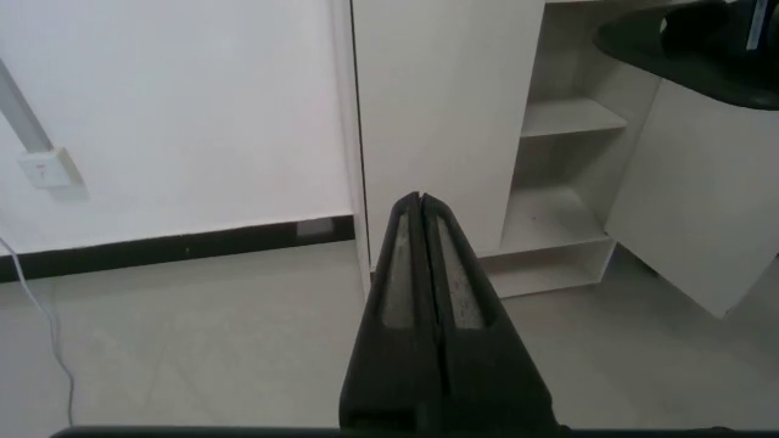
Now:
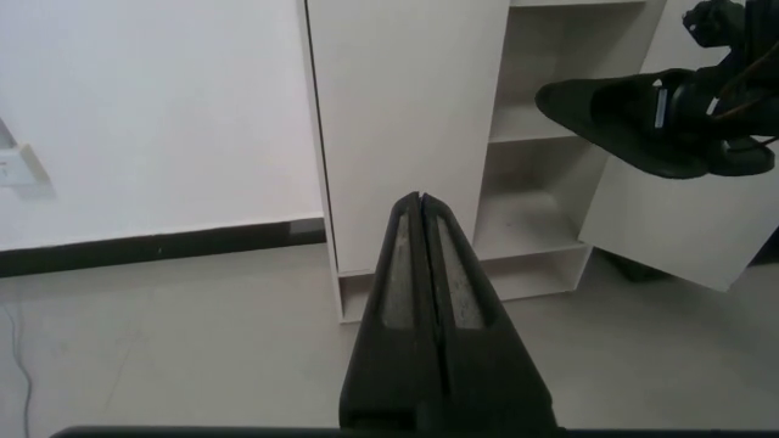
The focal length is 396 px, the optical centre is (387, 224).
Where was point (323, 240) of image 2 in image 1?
[351, 237]
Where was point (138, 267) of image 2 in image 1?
[167, 266]
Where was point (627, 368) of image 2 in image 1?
[656, 358]
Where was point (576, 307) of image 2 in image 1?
[601, 299]
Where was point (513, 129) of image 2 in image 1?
[543, 124]
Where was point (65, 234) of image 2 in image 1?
[96, 235]
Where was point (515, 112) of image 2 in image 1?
[545, 107]
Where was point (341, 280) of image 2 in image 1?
[371, 276]
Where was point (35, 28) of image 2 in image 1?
[74, 33]
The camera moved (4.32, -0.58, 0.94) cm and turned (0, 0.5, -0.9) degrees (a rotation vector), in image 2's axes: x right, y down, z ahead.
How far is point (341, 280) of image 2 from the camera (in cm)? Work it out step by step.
In image 1: (371, 276)
Lens distortion: small
Corrected for the turn = (371, 276) rotated by (0, -0.5, 0.9) degrees = (367, 276)
Shift in x = 367 - 341 = 26 px
Pixels from centre = 367 - 387 = -20 px
Depth = (focal length * move right - pixels from centre * move ahead) / shift = (396 * 4.32 - (-20) * 0.94) / 26 = (1710.72 - (-18.8)) / 26 = 1729.52 / 26 = 66.5 cm
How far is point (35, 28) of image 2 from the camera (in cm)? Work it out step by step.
In image 1: (74, 33)
Lens distortion: small
Corrected for the turn = (74, 33) rotated by (0, -0.5, 0.9) degrees = (71, 27)
Shift in x = 71 - 35 = 36 px
Pixels from centre = 71 - 387 = -316 px
Depth = (focal length * move right - pixels from centre * move ahead) / shift = (396 * 4.32 - (-316) * 0.94) / 36 = (1710.72 - (-297.04)) / 36 = 2007.76 / 36 = 55.8 cm
